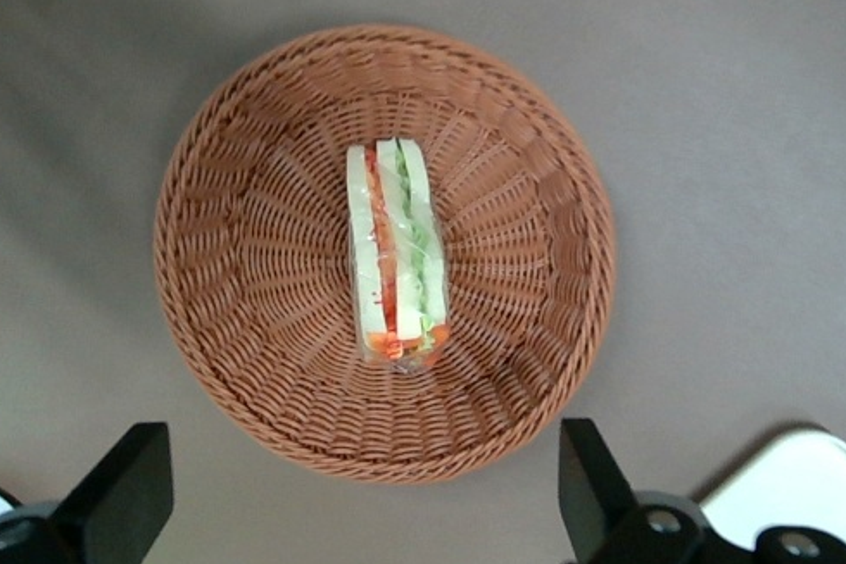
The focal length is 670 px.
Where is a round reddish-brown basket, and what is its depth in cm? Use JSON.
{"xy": [254, 282], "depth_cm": 47.8}
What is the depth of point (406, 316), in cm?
35.1
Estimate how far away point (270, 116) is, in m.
0.441
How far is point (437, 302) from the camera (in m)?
0.360
